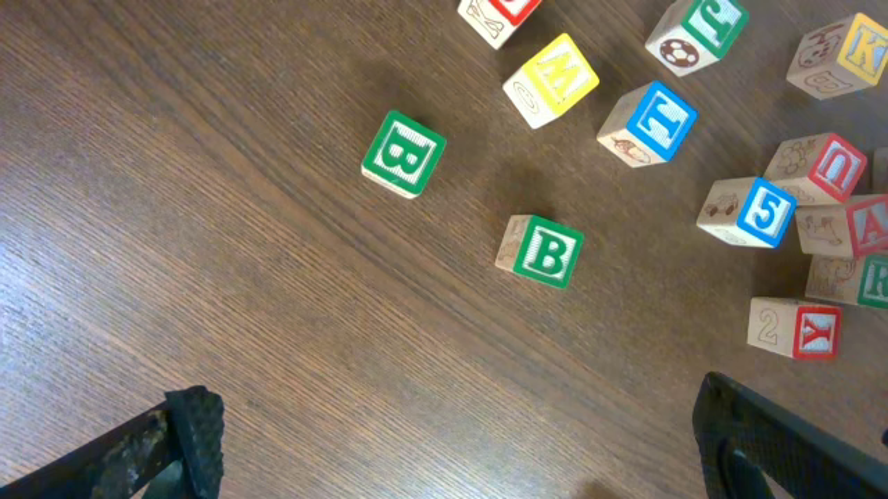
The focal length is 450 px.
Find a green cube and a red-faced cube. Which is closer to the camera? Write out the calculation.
Green cube: at (405, 151), depth: about 20.7 cm
Red-faced cube: at (819, 165), depth: about 24.5 cm
Depths: 20.7 < 24.5
Closer: green cube
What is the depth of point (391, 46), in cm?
23.2
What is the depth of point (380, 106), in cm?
23.3
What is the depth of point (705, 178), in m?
0.27
